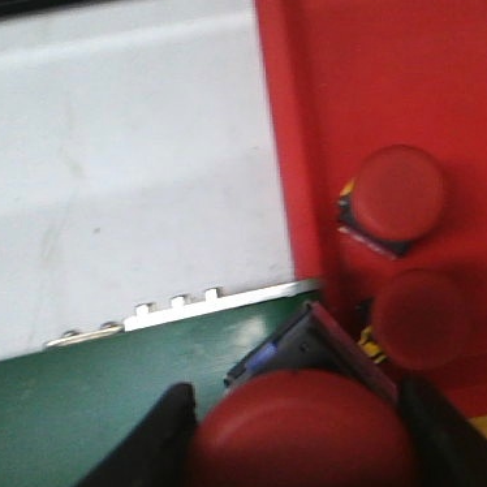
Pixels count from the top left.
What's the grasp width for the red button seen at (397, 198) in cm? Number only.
3.5
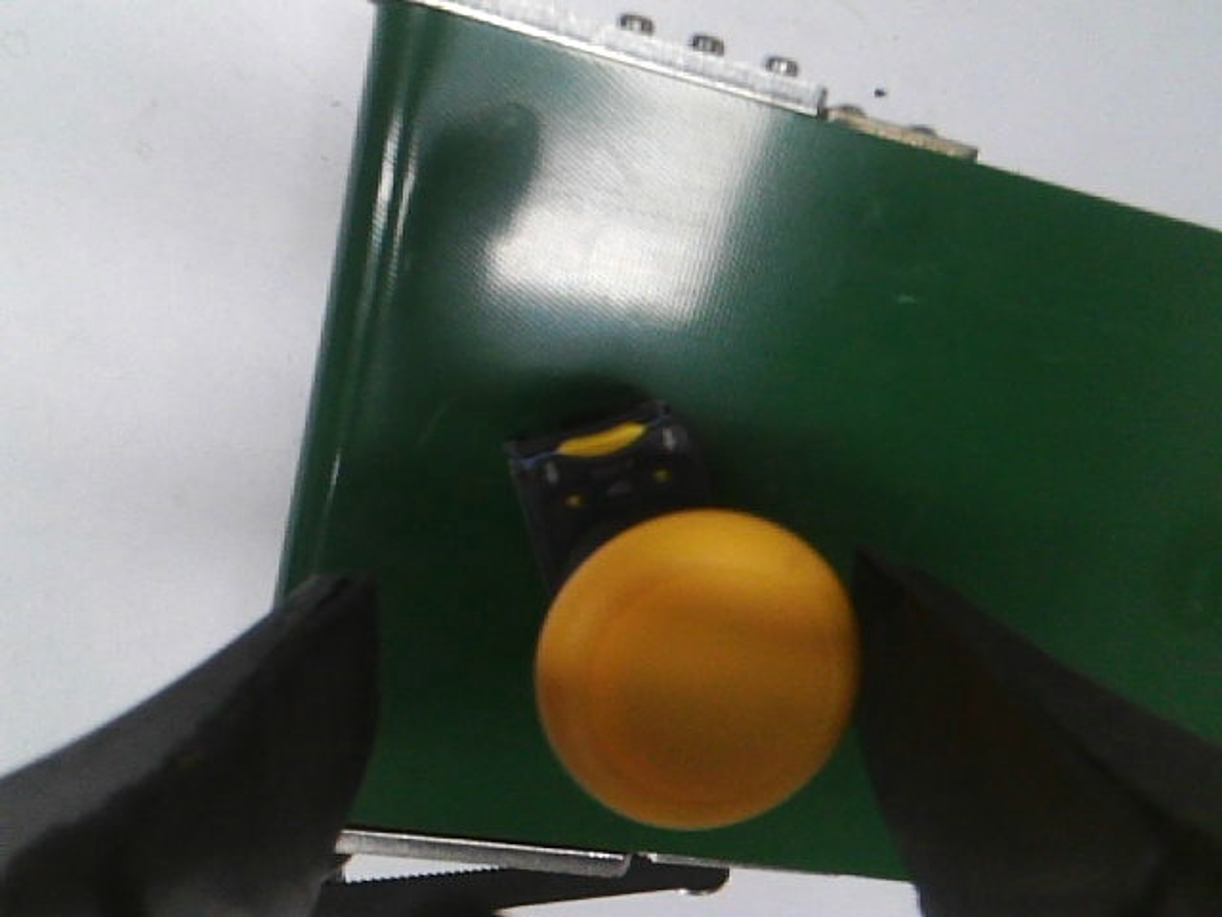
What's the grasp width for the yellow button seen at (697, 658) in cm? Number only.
4.4
